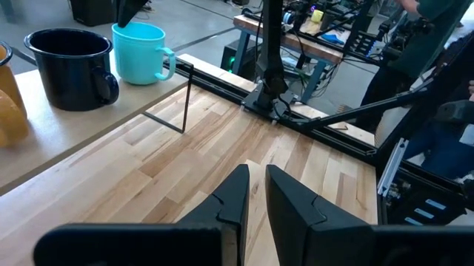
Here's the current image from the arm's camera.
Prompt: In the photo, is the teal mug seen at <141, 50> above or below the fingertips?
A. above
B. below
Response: A

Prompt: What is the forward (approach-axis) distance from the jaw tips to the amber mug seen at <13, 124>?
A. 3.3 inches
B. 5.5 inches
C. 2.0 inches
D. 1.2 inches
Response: B

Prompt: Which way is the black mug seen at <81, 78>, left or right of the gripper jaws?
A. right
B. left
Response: B

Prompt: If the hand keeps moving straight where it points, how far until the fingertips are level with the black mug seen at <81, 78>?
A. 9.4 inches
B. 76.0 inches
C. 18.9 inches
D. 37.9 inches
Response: A

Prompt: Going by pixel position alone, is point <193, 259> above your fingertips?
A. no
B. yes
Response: A

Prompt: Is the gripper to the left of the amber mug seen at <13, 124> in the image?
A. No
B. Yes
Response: A

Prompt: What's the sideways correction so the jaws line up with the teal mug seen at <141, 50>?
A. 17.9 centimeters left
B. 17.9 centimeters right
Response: A

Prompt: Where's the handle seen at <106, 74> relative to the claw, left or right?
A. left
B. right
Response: A

